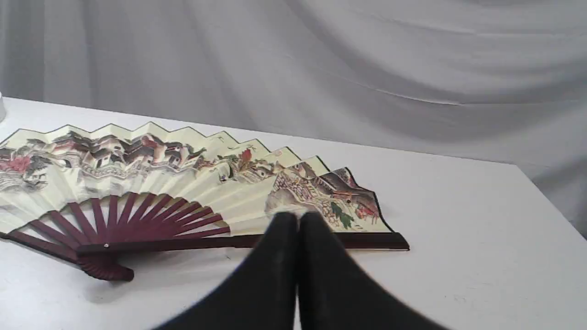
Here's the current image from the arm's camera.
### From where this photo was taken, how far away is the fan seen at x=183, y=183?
The camera is 50.6 centimeters from the fan seen at x=183, y=183.

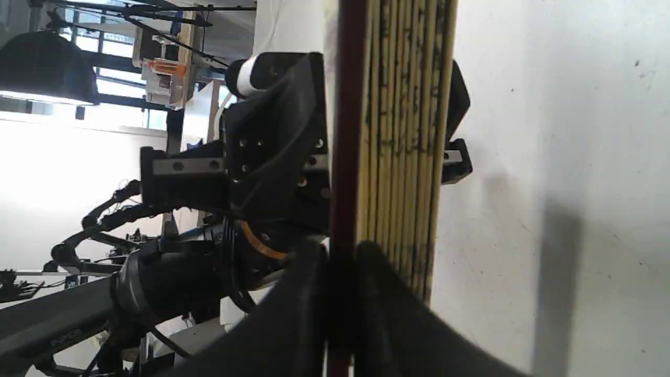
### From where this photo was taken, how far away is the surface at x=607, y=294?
The camera is 19.5 centimeters from the surface at x=607, y=294.

